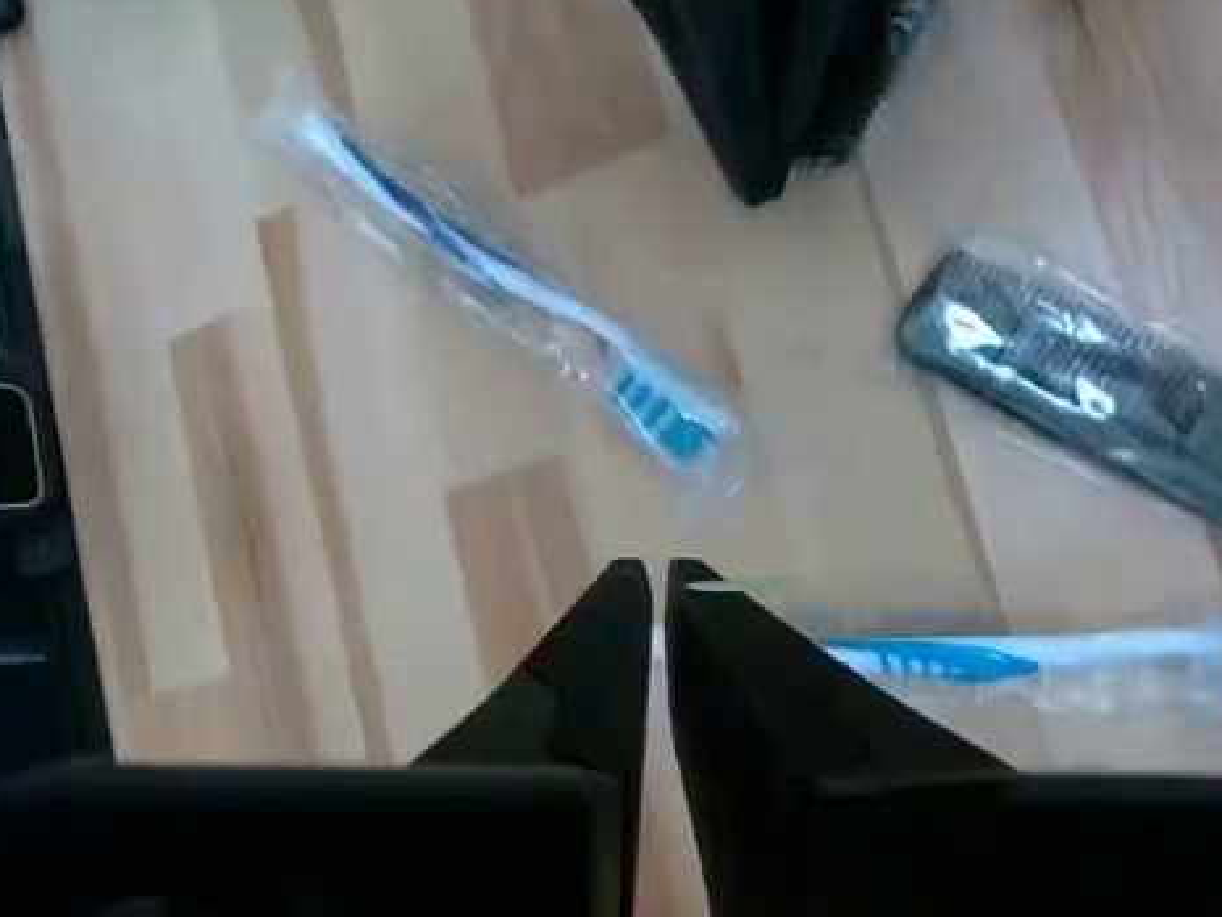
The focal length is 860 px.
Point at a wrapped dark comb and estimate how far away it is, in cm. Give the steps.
Location: (1154, 419)
Opposite edges: (1145, 484), (1208, 366)
Size in the image = √((1208 - 1145)² + (484 - 366)²) = 134 px
Actual size ≈ 2.9 cm
Depth = focal length × actual size / size in the image = 860 × 2.9 / 134 = 18.6 cm
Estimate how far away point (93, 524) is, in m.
0.289
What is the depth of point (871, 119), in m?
0.210
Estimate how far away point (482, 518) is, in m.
0.240
